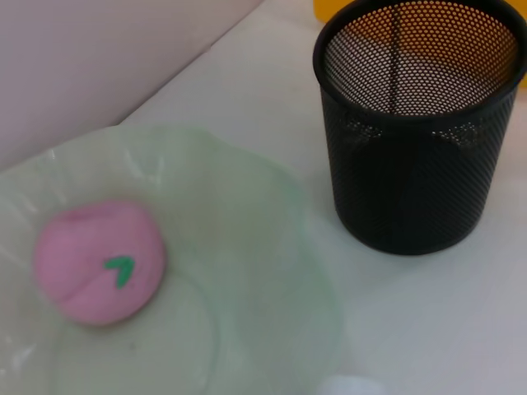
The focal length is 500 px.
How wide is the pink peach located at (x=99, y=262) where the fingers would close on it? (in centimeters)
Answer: Approximately 6.4 cm
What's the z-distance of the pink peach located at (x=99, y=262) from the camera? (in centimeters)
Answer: Approximately 24.6 cm
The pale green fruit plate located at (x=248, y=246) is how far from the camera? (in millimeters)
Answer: Approximately 283 mm
